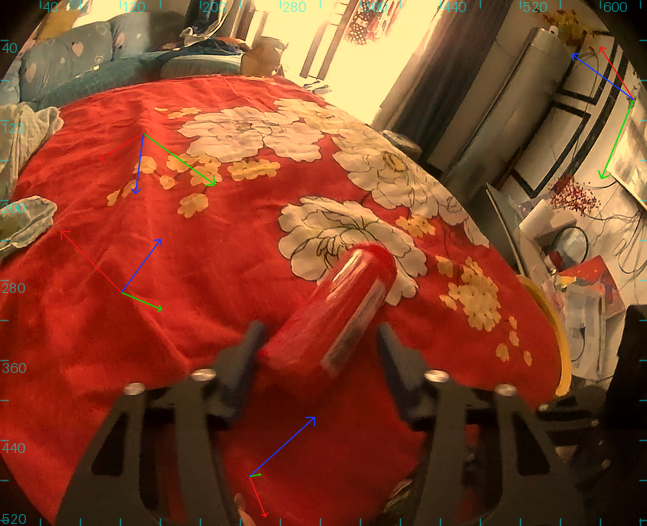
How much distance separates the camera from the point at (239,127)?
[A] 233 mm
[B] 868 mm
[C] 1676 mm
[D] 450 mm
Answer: A
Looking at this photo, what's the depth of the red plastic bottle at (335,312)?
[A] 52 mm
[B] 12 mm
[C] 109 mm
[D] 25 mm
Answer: C
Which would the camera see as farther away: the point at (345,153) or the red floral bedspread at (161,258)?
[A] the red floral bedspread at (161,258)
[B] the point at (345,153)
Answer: B
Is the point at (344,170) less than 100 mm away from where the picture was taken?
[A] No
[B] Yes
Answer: A
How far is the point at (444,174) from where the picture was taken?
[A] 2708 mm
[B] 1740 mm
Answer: B
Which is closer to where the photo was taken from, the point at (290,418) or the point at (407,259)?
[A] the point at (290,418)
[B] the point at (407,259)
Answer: A
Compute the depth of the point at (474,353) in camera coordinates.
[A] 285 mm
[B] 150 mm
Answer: B
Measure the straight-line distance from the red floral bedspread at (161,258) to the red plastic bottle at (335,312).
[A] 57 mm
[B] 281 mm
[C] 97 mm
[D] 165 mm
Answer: C
